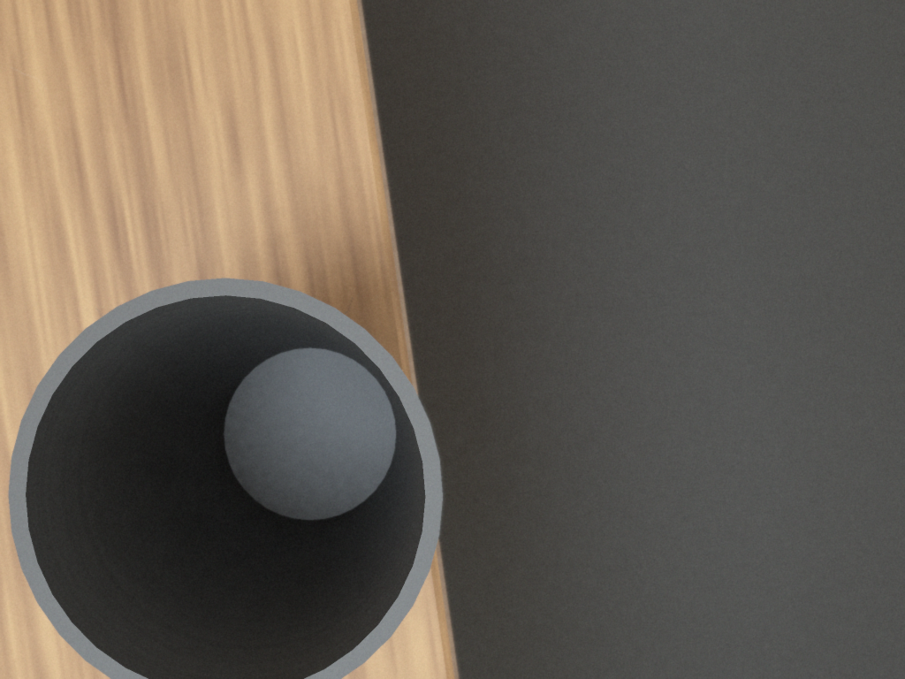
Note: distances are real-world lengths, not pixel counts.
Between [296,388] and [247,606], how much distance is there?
0.077 metres

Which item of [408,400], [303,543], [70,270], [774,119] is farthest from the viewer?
[774,119]

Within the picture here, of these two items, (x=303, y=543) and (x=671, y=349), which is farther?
(x=671, y=349)

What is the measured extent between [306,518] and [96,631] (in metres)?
0.104

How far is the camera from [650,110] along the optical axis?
997 mm

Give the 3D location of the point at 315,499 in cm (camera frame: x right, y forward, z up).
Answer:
(-3.7, 29.1, -4.3)

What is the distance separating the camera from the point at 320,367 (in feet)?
0.953

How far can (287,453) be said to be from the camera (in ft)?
0.954

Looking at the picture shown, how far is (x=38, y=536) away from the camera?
18.8 centimetres

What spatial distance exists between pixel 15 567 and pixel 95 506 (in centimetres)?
10.3

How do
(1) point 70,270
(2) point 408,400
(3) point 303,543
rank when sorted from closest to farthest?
(2) point 408,400 < (3) point 303,543 < (1) point 70,270

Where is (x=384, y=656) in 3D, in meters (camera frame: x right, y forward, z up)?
(-0.019, 0.295, -0.087)

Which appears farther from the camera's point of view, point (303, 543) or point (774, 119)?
point (774, 119)

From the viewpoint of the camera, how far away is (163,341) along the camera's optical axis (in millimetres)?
211

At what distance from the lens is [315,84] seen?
0.963ft

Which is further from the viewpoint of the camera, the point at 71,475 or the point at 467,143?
the point at 467,143

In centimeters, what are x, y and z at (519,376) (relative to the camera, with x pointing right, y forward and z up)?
(6.2, 100.1, -3.4)

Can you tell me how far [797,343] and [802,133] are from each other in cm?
19.4

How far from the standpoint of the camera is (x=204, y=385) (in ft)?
0.859

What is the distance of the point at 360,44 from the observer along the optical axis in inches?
11.59

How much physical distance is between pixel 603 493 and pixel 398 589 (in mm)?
833

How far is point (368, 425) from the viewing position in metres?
0.290
